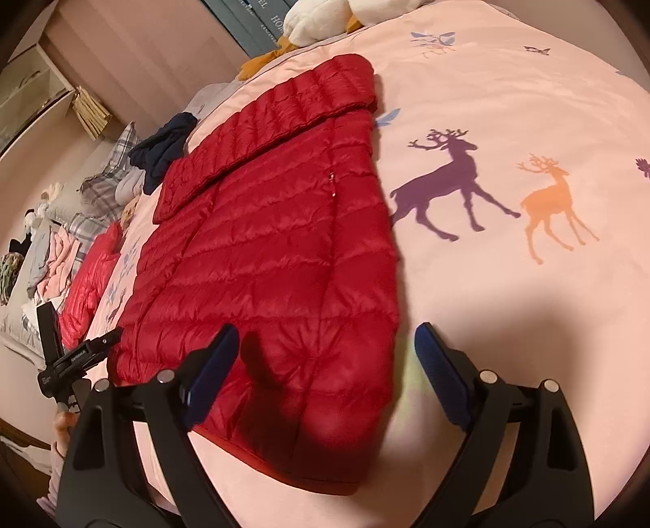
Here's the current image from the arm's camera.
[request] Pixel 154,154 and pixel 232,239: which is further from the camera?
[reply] pixel 154,154
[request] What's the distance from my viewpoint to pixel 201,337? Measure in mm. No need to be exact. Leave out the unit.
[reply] 138
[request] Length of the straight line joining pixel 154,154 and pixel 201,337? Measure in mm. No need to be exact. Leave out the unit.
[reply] 832
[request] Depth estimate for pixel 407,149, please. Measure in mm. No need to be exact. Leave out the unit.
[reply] 184
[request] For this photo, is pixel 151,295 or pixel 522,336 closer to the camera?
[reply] pixel 522,336
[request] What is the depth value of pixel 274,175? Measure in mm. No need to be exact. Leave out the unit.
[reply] 221
